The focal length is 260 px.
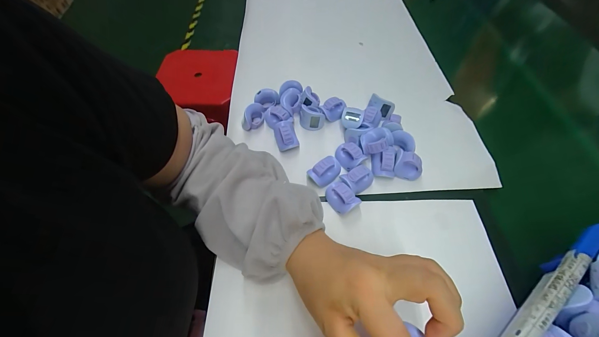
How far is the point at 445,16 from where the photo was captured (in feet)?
3.15

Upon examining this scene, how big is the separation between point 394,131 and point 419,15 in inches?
33.48

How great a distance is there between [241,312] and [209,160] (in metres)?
0.16

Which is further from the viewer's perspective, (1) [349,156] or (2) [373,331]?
(1) [349,156]

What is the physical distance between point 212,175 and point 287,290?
0.14 metres

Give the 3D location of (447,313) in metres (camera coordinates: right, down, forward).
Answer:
(0.089, 0.087, 0.154)

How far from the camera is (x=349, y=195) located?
0.29 m

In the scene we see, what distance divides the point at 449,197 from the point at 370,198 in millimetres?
98

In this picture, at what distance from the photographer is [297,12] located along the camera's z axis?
703 mm

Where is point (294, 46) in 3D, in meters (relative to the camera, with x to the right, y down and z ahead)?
(-0.018, -0.413, 0.864)

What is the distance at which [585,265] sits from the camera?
8.63 inches

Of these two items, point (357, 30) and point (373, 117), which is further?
point (357, 30)

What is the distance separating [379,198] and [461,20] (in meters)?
1.04

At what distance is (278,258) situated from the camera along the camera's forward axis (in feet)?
0.74

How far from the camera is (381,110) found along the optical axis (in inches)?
15.02

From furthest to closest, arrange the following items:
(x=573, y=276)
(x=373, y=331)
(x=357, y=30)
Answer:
(x=357, y=30), (x=573, y=276), (x=373, y=331)

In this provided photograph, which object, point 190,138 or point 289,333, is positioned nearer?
point 289,333

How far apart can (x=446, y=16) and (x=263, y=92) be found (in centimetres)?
95.0

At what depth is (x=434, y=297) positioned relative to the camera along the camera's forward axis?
0.518 feet

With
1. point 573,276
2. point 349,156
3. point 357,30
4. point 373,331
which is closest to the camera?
point 373,331

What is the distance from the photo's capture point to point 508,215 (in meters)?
0.31

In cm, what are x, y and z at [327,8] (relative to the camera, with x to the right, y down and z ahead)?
(7.8, -44.2, 70.4)

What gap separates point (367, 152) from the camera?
1.109ft
